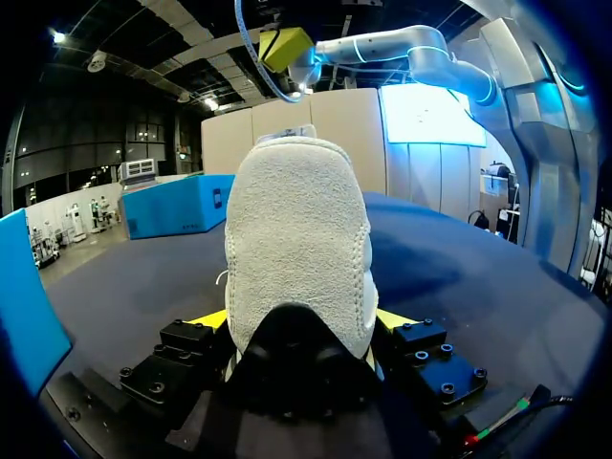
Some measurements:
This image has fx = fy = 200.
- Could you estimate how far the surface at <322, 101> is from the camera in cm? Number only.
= 198.0
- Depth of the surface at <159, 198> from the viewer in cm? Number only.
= 42.6
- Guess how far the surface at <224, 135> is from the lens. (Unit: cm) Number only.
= 236.5
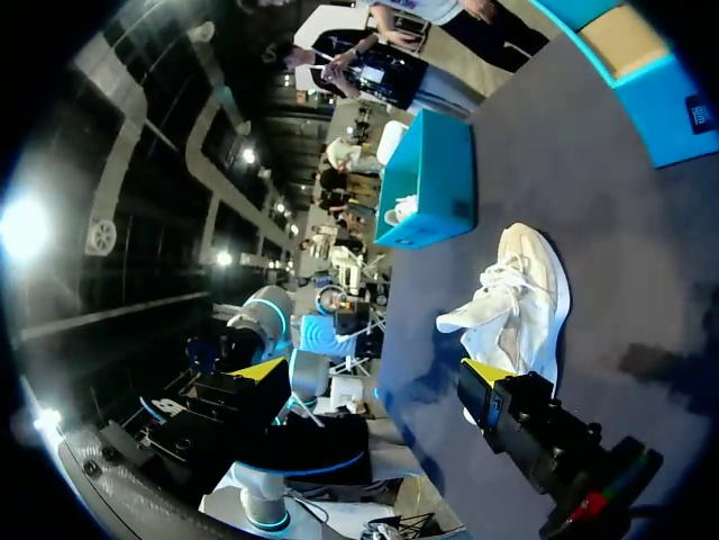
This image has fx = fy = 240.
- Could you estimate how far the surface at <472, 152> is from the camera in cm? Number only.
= 49.4
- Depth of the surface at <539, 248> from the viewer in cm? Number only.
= 25.5
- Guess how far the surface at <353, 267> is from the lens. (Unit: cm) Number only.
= 329.7
